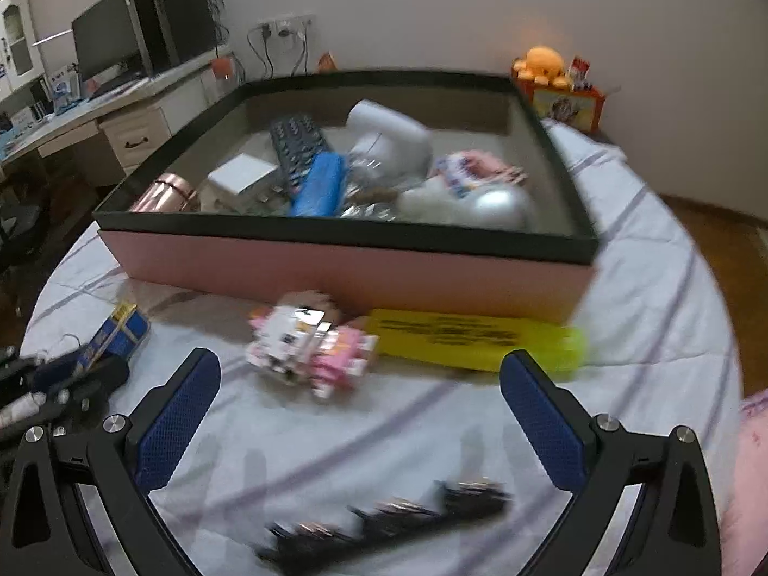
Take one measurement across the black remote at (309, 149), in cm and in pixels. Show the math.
True span ≈ 4.1 cm
Endpoints: (278, 159), (328, 144)
Span in pixels = √((328 - 278)² + (159 - 144)²) = 52 px
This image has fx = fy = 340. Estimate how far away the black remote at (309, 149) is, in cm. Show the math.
Depth = focal length · true span / span in pixels = 340 · 4.1 / 52 = 26.8 cm
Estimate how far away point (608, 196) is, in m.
0.20
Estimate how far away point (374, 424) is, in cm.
12.3
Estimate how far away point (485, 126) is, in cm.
28.0
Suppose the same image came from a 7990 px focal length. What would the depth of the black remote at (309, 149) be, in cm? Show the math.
Depth = focal length · true span / span in pixels = 7990 · 4.1 / 52 = 630.0 cm
